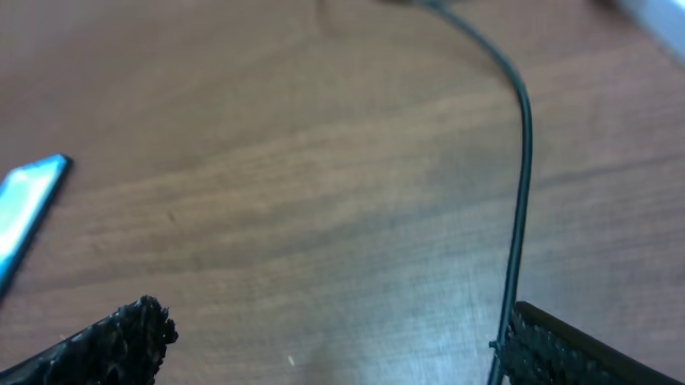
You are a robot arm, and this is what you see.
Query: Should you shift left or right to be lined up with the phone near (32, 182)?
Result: Left.
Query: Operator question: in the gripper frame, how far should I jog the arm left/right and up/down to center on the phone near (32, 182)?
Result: Left: 28.6 centimetres / down: 5.4 centimetres.
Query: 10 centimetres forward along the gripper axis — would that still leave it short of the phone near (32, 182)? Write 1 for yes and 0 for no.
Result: 1
